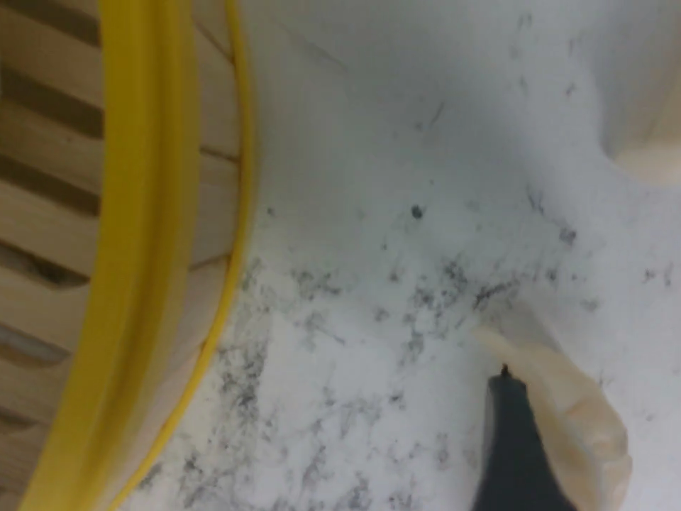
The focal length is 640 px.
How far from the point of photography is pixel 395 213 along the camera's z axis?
14.1 cm

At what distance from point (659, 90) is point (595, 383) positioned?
64mm

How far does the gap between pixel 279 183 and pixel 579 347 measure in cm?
7.5

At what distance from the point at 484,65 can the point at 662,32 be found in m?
0.037

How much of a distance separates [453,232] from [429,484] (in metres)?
0.057

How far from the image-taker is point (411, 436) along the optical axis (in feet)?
0.475

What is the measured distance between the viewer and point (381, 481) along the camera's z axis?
14.6cm

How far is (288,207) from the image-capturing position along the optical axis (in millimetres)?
141

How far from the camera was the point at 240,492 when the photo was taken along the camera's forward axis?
0.482 feet

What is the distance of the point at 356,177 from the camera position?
5.51 inches

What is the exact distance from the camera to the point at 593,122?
0.136 m

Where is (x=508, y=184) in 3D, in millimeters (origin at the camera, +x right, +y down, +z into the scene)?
(36, -15, 139)

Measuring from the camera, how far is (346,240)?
142 mm

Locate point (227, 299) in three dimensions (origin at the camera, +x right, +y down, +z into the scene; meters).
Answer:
(-0.025, 0.010, 0.143)

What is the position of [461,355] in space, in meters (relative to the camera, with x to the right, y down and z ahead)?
(0.027, 0.022, 0.143)

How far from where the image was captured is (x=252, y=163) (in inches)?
5.47

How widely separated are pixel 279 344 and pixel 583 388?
67 mm
